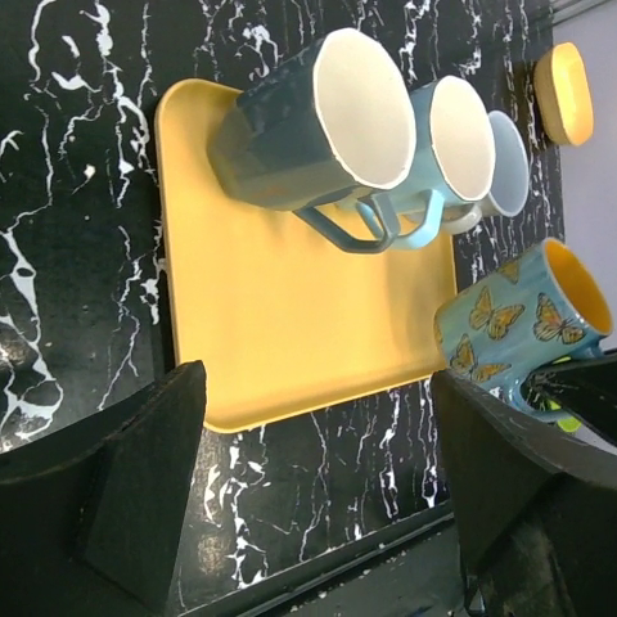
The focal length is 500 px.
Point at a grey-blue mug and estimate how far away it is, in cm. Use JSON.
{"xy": [321, 134], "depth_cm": 24.1}
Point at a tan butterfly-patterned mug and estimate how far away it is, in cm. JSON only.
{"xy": [539, 311], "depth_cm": 35.5}
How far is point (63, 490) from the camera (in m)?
0.07
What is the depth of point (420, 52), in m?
0.51
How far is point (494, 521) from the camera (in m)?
0.10
